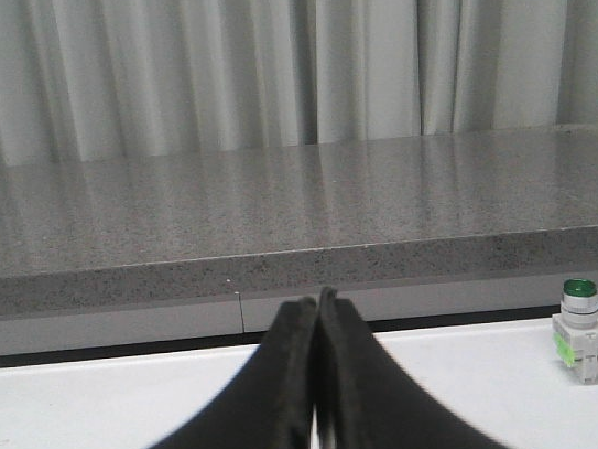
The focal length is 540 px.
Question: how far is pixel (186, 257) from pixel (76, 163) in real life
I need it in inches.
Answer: It's about 28 in.

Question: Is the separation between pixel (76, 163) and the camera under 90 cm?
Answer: No.

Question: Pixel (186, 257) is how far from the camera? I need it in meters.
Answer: I'd say 0.53 m.

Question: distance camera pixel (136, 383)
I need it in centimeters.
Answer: Somewhere near 50 cm.

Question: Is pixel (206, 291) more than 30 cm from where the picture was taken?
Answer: Yes.

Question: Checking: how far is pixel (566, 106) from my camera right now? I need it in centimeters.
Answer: Somewhere near 115 cm.

